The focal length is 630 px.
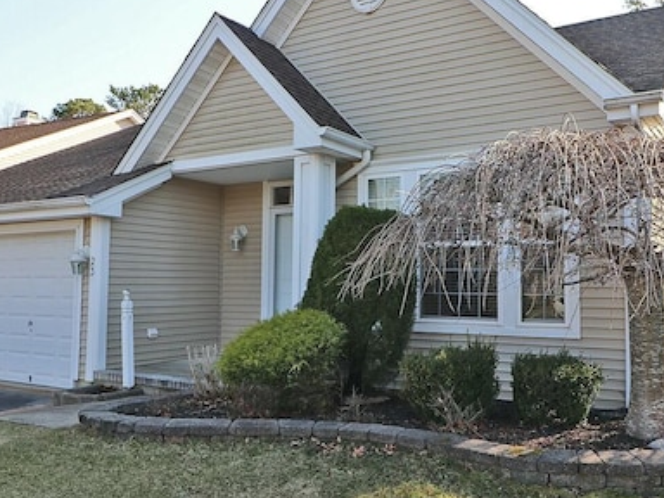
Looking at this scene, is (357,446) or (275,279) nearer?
(357,446)

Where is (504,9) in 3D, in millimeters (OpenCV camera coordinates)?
(2279, -3175, 8054)

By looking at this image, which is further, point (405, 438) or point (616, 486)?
point (405, 438)

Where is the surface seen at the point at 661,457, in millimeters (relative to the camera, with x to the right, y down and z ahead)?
(2617, 1650, 4966)

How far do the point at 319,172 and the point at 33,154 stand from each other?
1455 centimetres

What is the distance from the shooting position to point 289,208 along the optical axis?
35.2ft

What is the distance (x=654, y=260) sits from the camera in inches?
185

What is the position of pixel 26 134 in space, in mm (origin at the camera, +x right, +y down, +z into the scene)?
(-9810, -3760, 21125)

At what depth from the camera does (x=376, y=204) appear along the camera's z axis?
9274 mm

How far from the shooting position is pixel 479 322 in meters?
8.34

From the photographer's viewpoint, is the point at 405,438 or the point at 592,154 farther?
the point at 405,438

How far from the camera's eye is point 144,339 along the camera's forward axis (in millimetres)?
10417

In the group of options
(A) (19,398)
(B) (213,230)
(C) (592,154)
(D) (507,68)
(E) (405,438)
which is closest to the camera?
(C) (592,154)

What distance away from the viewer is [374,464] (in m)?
5.59

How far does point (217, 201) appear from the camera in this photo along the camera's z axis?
1165cm

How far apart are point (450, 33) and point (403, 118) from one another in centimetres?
136

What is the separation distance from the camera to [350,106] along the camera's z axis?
31.6 feet

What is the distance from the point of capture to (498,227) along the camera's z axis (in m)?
5.16

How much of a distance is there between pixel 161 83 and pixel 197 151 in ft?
109

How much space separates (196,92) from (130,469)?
6.22 meters

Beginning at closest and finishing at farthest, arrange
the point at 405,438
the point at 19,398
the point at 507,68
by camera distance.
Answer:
1. the point at 405,438
2. the point at 507,68
3. the point at 19,398

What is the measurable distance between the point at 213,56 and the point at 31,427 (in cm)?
576

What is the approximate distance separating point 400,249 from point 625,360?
11.9 ft
